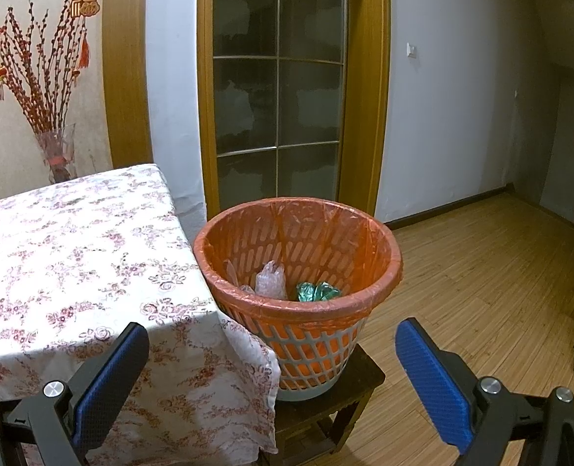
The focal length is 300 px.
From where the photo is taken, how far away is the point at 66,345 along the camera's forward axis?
0.701ft

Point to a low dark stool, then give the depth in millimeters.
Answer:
[324,405], 485 millimeters

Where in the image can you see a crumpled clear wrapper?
(271, 280)

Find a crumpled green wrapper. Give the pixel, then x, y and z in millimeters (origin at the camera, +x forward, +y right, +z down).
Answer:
(317,292), at (580, 60, 115)

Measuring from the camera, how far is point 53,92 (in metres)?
0.566

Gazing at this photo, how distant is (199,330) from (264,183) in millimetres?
1529

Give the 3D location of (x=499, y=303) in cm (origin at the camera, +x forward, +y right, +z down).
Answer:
(139.1, 122.0, 39.5)

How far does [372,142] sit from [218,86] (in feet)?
2.981

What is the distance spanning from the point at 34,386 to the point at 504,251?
2595 millimetres

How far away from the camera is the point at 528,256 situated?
1849 mm

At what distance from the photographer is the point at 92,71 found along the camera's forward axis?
811mm

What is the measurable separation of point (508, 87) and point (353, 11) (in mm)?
2179

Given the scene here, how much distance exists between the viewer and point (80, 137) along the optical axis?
2.938ft

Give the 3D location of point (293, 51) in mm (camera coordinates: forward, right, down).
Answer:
(1465, 44, -1001)

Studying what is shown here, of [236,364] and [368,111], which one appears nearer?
[236,364]

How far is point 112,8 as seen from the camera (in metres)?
0.727

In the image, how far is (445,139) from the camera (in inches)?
79.92

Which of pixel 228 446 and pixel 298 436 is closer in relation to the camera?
pixel 228 446

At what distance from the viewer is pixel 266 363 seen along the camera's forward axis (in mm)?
296

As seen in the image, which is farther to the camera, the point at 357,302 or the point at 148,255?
the point at 148,255
